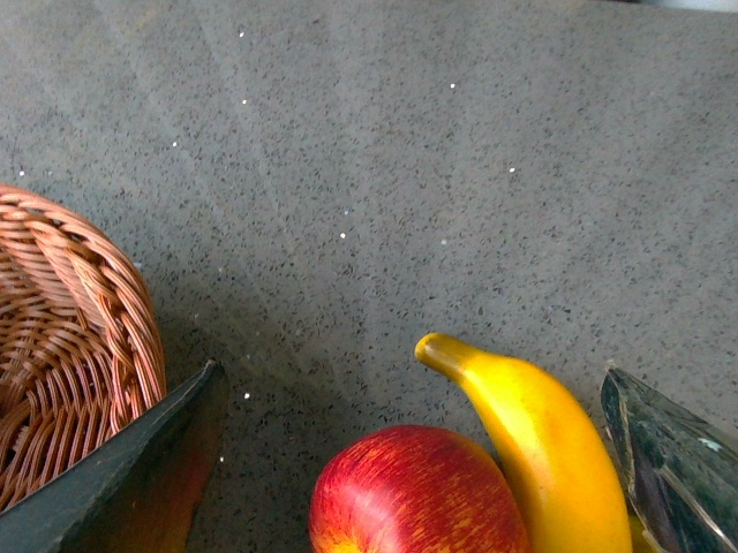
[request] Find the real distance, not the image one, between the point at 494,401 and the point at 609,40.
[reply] 29 centimetres
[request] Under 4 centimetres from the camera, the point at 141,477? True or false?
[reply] false
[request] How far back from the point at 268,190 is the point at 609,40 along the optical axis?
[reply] 5 centimetres
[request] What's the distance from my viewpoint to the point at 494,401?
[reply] 19 centimetres
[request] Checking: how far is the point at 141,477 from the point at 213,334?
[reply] 18 centimetres
